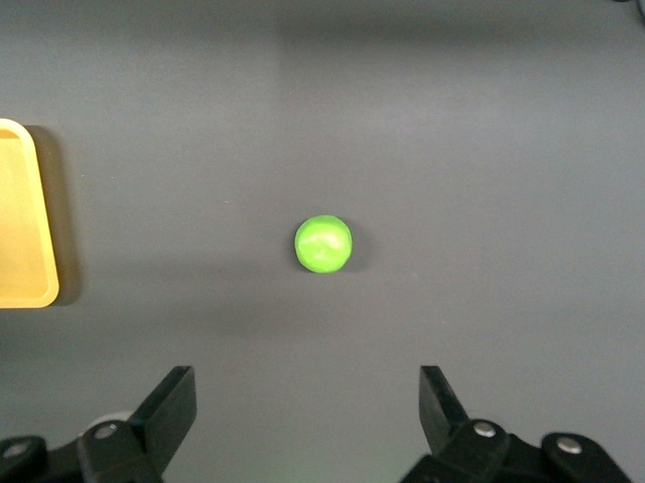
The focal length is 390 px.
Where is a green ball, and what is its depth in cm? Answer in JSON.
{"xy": [324, 238], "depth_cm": 49.2}
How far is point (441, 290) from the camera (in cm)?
57.8
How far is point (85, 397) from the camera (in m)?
0.627
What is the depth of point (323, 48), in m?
0.508
